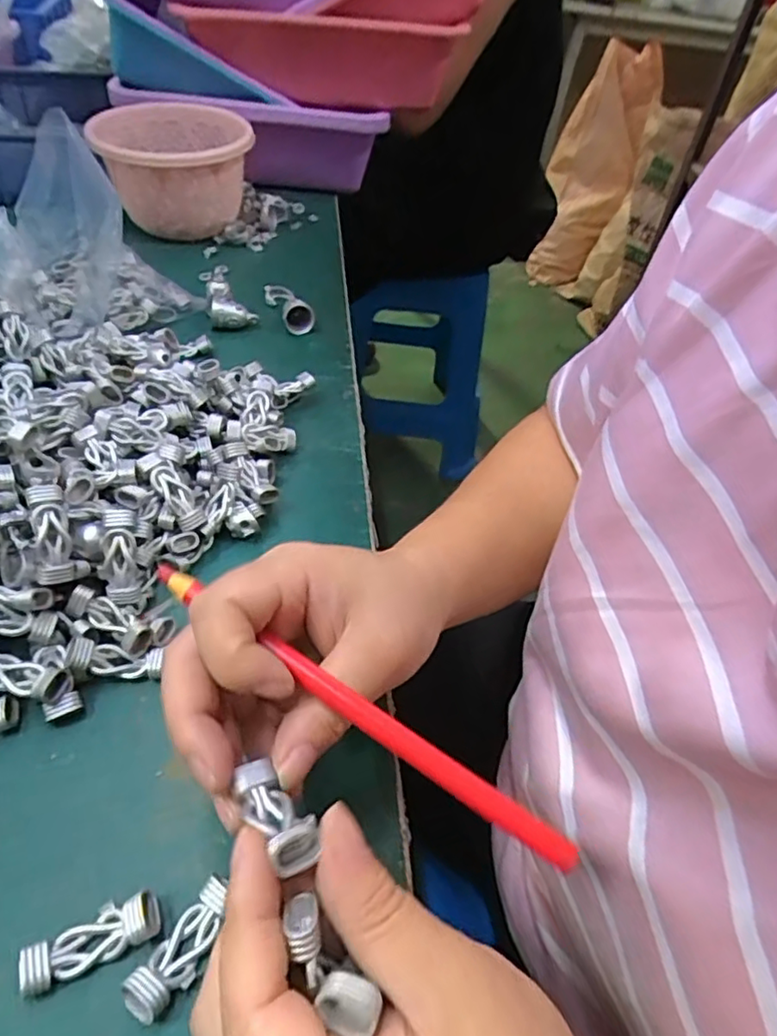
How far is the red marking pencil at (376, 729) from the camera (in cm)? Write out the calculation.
Edge pixels: (159, 573), (577, 864)
Real span parallel to the image plane ≈ 17.3 cm
Span in pixels = sqrt((577 - 159)^2 + (864 - 573)^2) = 509 px
Focal length ≈ 610 px
Depth = focal length * real span / span in pixels = 610 * 17.3 / 509 = 20.7 cm
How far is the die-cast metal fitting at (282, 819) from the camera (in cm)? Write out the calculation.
Edge pixels: (244, 763), (309, 870)
Real span parallel to the image plane ≈ 3.8 cm
Span in pixels = sqrt((309 - 244)^2 + (870 - 763)^2) = 125 px
Depth = focal length * real span / span in pixels = 610 * 3.8 / 125 = 18.5 cm
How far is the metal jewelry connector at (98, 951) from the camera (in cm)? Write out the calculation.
Edge pixels: (19, 980), (159, 906)
Real span parallel to the image plane ≈ 5.6 cm
Span in pixels = sqrt((159 - 19)^2 + (980 - 906)^2) = 158 px
Depth = focal length * real span / span in pixels = 610 * 5.6 / 158 = 21.6 cm
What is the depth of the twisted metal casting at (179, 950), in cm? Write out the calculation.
Edge pixels: (226, 885), (125, 1007)
Real span parallel to the image plane ≈ 5.6 cm
Span in pixels = sqrt((226 - 125)^2 + (1007 - 885)^2) = 158 px
Depth = focal length * real span / span in pixels = 610 * 5.6 / 158 = 21.6 cm
